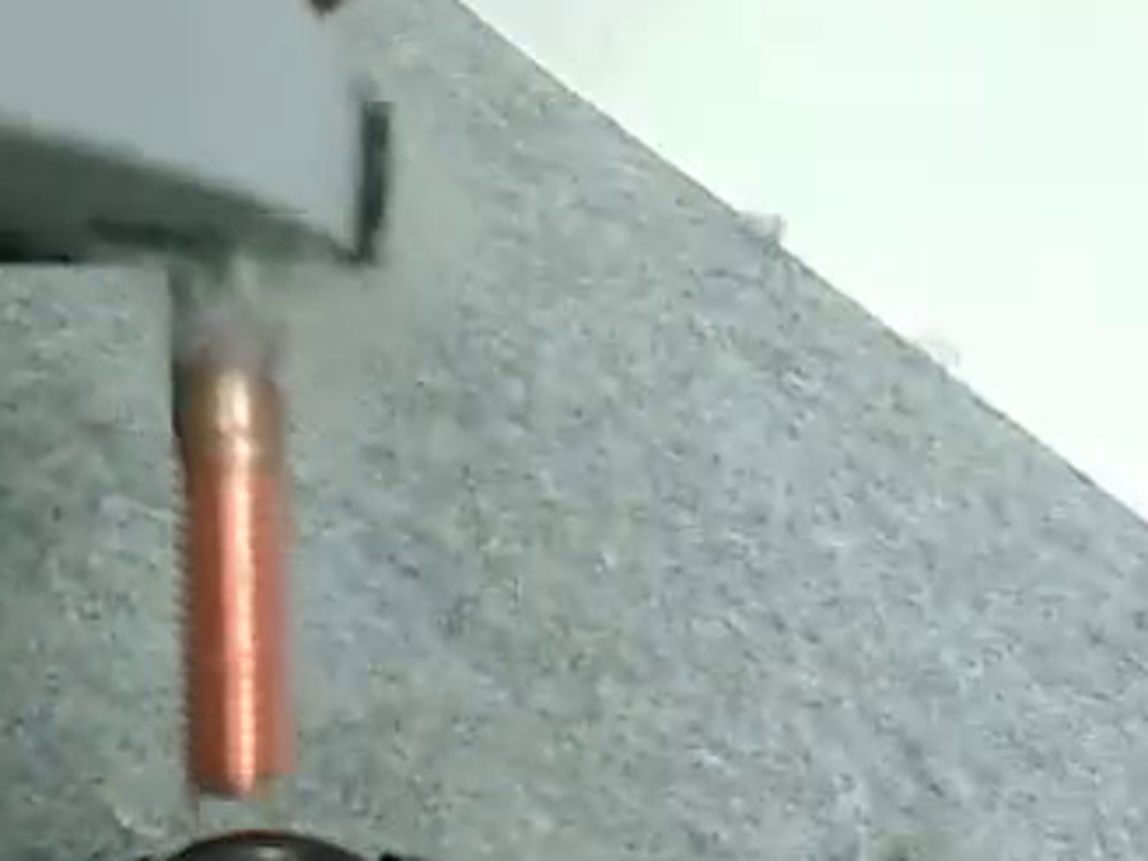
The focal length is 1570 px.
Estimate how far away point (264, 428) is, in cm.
12.3
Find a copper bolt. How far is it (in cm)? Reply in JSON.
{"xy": [222, 397], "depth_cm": 12.1}
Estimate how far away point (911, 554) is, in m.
0.367
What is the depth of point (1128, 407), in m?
0.423
